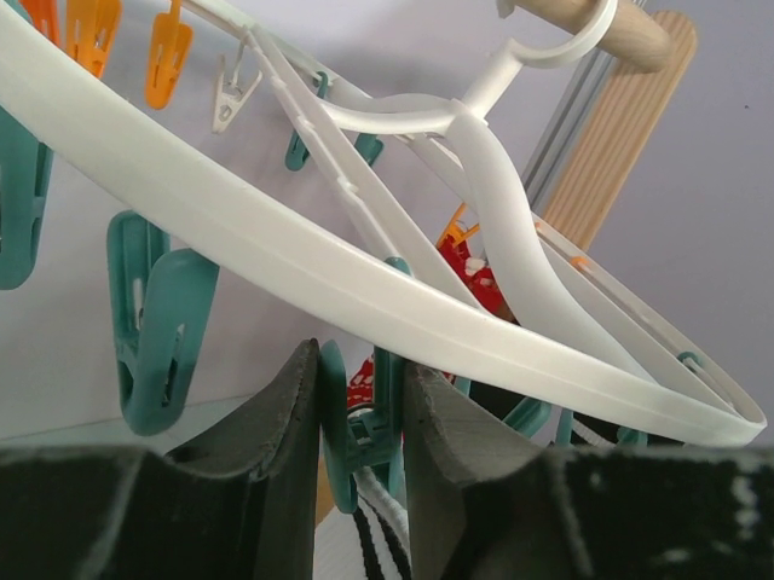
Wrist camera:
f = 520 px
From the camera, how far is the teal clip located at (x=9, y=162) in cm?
11.9 cm
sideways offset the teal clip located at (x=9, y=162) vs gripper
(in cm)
8.2 cm to the left
